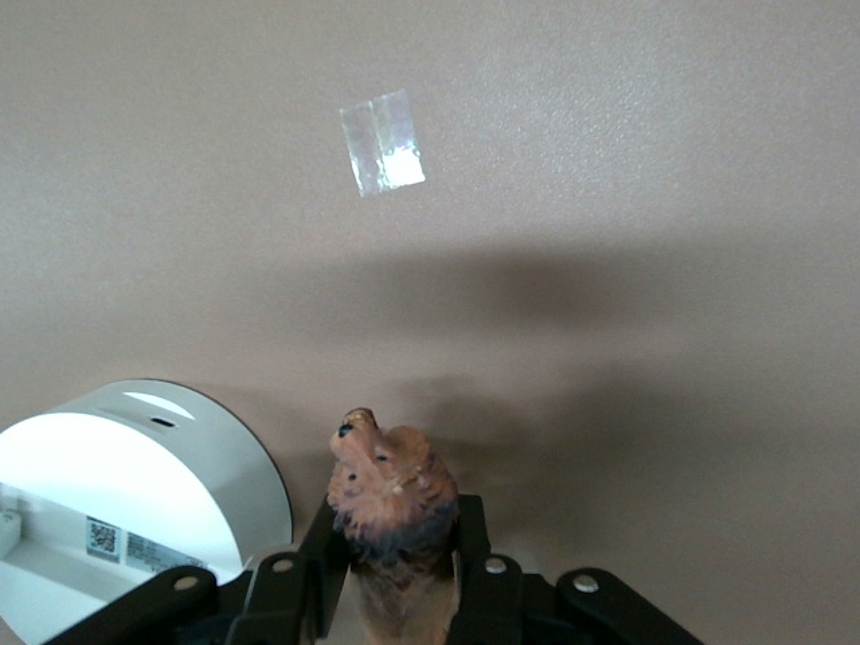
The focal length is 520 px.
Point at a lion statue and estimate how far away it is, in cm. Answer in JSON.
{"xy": [393, 516], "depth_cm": 13.5}
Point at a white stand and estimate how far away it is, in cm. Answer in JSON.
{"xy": [149, 504], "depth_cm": 18.0}
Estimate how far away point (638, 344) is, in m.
0.17
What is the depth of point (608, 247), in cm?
16.6
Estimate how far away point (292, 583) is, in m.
0.11
